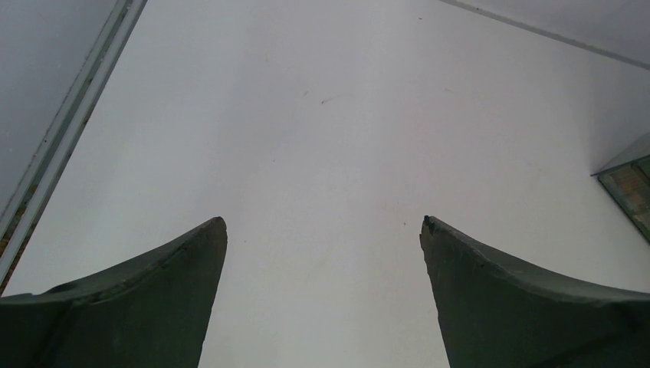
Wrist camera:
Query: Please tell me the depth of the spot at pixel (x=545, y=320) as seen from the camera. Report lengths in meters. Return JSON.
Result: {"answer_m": 0.065}
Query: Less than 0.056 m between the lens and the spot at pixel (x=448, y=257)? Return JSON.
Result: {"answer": false}
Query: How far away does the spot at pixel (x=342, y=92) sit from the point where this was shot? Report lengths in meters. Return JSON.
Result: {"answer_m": 0.464}
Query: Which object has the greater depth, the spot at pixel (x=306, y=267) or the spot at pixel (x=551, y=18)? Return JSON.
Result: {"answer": "spot at pixel (x=551, y=18)"}
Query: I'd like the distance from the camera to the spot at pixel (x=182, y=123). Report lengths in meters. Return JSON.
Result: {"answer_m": 0.406}
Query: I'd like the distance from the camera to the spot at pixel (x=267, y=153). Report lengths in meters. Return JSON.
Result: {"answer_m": 0.415}
